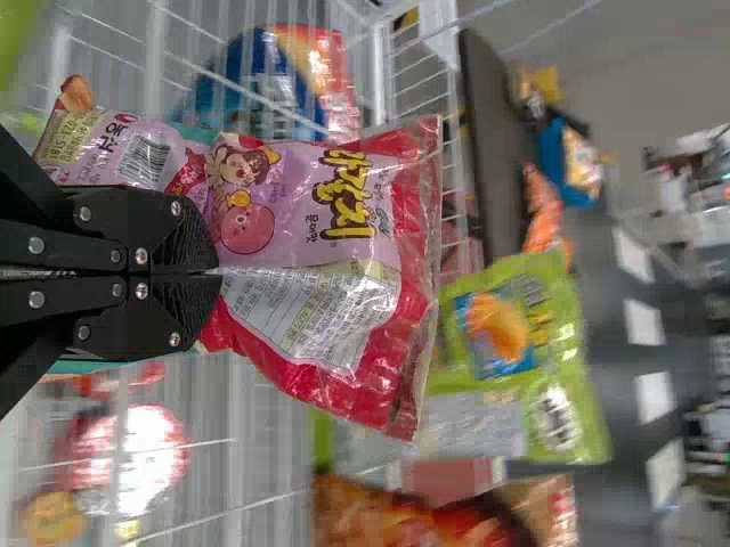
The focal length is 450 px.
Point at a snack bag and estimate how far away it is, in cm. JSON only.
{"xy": [513, 382], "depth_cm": 33.1}
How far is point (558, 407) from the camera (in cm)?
33.0
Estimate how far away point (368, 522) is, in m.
0.332
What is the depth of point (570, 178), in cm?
141.1
